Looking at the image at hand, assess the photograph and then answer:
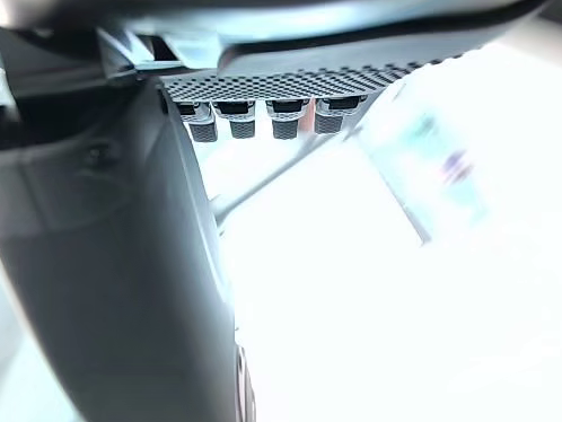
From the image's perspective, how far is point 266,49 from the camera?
55 mm

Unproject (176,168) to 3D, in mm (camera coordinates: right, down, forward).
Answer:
(-18, -7, 59)

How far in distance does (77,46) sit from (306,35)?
0.033 meters

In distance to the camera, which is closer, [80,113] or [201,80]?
[80,113]

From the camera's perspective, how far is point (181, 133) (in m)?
0.064

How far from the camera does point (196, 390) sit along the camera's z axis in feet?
0.216

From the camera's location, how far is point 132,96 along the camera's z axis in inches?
1.92

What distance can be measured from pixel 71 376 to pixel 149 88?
5.0cm

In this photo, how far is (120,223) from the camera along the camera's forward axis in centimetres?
4.9

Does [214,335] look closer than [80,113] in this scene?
No

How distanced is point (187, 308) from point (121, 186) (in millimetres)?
26

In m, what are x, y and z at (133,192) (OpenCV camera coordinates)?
(-0.022, -0.003, 0.049)

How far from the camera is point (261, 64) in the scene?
6.2 centimetres

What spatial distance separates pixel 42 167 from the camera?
0.043m

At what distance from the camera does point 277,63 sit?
6.1 cm

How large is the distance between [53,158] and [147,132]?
0.043ft

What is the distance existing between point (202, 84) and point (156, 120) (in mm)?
22

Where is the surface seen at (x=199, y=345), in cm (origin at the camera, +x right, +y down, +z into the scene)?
(-1.5, 2.5, 6.3)

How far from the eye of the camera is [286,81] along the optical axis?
0.074m

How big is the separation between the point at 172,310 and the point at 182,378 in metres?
0.015
